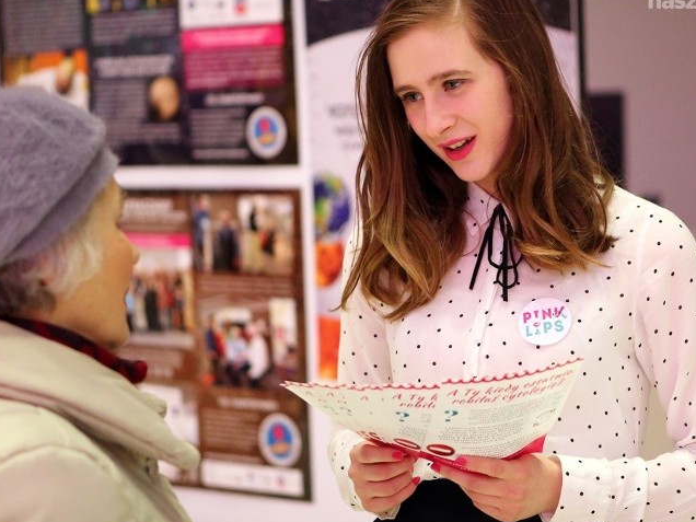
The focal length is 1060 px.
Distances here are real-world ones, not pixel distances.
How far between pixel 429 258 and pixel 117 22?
7.80ft

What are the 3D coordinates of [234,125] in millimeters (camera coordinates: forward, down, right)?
(3864, -497, -415)

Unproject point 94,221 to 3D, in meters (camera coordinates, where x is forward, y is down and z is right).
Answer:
(1.57, -0.06, -0.38)

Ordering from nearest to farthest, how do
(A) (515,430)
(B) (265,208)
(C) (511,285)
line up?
(A) (515,430) → (C) (511,285) → (B) (265,208)

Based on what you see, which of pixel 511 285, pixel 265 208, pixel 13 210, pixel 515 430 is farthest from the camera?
pixel 265 208

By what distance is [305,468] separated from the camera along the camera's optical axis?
3898 mm

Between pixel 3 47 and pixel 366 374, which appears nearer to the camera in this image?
pixel 366 374

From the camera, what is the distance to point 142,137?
4.05 metres

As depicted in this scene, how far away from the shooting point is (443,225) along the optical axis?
2149mm

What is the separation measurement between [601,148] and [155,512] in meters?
2.02

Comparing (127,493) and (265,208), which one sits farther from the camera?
(265,208)

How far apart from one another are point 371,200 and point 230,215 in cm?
177

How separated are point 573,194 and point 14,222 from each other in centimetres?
108

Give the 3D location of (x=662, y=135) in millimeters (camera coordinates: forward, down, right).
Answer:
(3020, -361, 902)

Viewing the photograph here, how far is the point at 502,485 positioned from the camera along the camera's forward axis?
5.92ft

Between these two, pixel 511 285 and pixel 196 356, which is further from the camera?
pixel 196 356

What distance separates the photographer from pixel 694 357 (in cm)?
189

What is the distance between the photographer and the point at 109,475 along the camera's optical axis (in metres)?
1.45

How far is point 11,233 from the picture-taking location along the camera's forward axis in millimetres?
1433

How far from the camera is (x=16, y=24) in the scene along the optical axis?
4237 mm

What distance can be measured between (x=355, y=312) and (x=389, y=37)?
566 millimetres

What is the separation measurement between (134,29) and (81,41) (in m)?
0.26

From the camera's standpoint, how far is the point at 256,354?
3.93m
